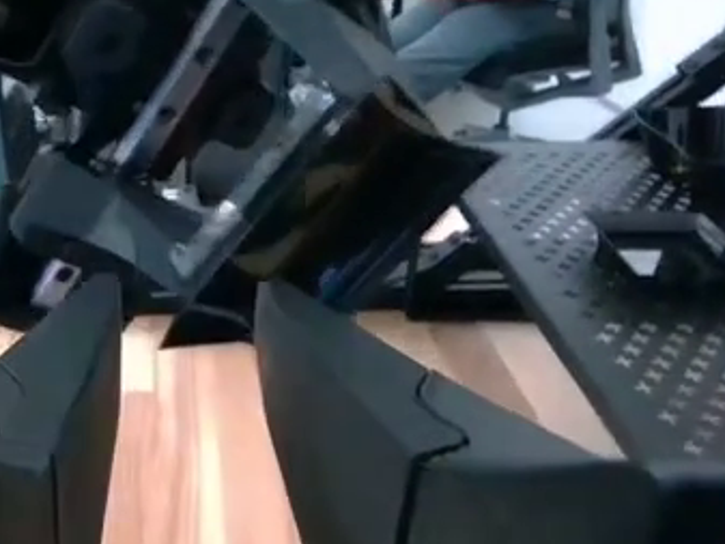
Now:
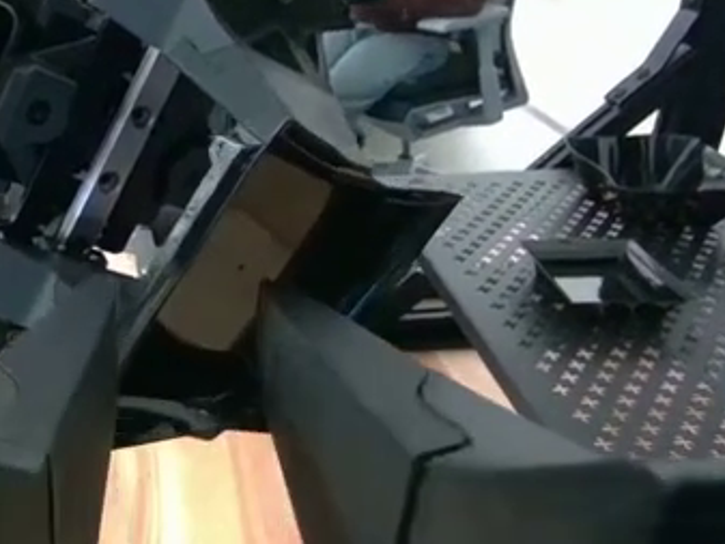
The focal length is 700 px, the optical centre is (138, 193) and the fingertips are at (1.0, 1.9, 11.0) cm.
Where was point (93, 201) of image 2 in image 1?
[151, 131]
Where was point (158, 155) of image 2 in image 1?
[214, 94]
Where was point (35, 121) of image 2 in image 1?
[104, 52]
